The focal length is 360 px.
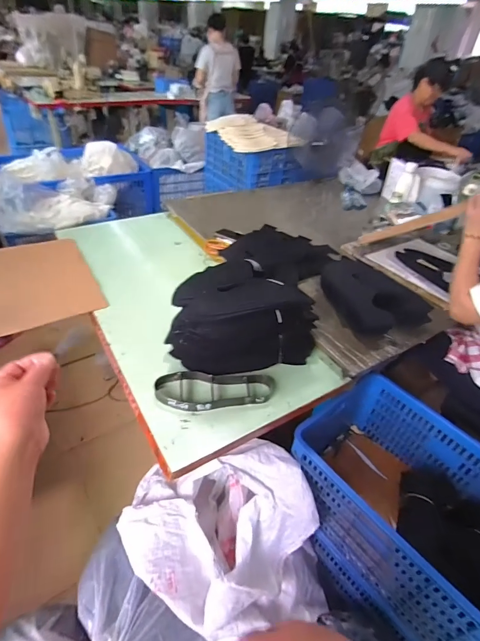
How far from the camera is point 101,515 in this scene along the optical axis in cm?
147.7

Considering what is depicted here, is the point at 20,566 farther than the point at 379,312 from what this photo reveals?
Yes

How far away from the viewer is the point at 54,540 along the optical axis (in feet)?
4.586

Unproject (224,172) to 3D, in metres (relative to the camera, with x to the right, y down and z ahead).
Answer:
(-0.099, -0.955, 2.318)

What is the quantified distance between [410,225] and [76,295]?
1184 millimetres

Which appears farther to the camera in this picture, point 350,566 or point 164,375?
point 350,566

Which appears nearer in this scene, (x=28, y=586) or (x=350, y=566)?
(x=350, y=566)

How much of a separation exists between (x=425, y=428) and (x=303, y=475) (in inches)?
16.81

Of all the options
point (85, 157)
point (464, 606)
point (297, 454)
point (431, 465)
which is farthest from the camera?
point (85, 157)

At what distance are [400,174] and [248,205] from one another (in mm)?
741

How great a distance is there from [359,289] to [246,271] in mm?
394

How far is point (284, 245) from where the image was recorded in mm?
1401

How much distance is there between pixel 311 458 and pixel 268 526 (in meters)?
0.246

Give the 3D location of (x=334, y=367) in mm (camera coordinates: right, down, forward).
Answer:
(264, 132, 1007)

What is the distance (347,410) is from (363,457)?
164mm

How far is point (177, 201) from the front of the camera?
5.804ft

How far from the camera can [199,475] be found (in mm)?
1090

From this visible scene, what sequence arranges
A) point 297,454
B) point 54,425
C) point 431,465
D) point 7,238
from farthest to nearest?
point 7,238
point 54,425
point 431,465
point 297,454

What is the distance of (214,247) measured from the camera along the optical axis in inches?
51.72

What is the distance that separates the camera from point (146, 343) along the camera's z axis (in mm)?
1017

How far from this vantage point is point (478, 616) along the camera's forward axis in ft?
2.302

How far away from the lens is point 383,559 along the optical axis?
89.0 centimetres

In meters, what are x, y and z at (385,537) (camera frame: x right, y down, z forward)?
(0.345, 0.511, 0.848)
